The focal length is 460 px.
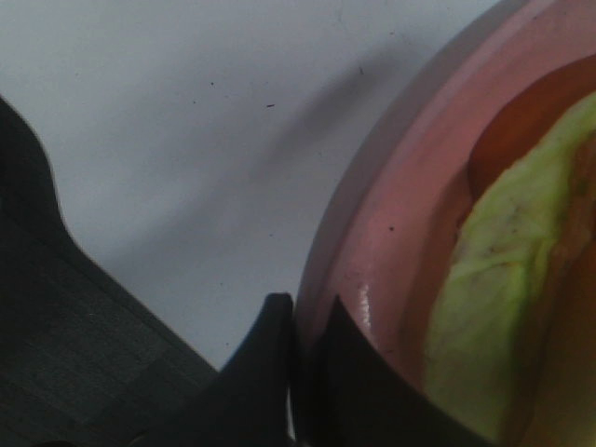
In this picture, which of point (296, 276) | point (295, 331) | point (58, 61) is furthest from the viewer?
point (296, 276)

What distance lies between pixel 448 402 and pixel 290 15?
0.586 ft

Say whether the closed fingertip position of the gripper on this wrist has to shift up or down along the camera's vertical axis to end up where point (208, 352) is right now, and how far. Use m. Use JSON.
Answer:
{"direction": "down", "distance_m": 0.050}

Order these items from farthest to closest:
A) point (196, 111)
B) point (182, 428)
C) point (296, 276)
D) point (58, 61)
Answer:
point (296, 276) > point (196, 111) > point (58, 61) > point (182, 428)

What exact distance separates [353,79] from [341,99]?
12 millimetres

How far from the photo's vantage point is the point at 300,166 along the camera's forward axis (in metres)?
0.248

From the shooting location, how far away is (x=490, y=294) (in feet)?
0.430

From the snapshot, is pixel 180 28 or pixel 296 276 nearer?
pixel 180 28

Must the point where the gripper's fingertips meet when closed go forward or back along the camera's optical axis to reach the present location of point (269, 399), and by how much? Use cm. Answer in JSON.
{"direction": "back", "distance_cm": 4.9}

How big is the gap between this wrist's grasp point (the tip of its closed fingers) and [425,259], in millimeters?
40

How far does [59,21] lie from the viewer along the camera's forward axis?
7.42 inches

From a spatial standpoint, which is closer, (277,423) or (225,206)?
(277,423)

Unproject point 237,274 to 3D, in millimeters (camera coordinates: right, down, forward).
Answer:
(-33, 37, 250)

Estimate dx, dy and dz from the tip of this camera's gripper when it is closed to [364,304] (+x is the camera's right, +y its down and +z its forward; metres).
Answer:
(0.018, -0.004, 0.009)

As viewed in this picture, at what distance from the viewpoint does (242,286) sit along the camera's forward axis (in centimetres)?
25.4

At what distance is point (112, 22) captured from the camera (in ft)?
0.643

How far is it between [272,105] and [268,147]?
0.069 ft

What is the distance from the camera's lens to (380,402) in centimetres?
7.1

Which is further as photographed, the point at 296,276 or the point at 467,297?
the point at 296,276

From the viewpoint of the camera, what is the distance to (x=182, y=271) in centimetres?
23.8

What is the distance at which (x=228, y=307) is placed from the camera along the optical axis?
0.833 ft

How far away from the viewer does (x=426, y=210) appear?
127 mm

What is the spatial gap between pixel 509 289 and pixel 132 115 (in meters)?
0.167

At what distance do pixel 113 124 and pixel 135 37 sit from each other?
0.038 m

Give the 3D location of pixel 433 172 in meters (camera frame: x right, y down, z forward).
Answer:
(0.036, -0.009, 0.124)

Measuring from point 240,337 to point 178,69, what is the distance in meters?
0.147

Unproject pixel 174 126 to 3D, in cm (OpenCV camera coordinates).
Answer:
(-5.7, -3.7, 21.7)
